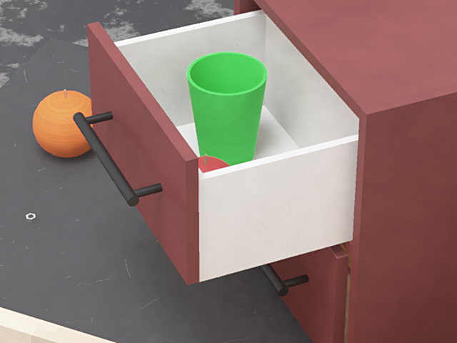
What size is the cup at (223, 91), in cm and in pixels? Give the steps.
Real size ≈ 10.3 cm
Endpoints: (213, 156), (230, 52)
Apparent size = sqrt((230 - 213)^2 + (156 - 52)^2) = 105 px
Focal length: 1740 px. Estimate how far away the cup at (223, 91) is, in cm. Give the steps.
Distance = focal length * real size / apparent size = 1740 * 10.3 / 105 = 170.7 cm
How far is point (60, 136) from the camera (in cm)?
195.6
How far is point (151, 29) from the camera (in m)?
3.65
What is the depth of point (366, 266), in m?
1.60
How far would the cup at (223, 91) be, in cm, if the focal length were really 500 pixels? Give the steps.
Distance = focal length * real size / apparent size = 500 * 10.3 / 105 = 49.0 cm
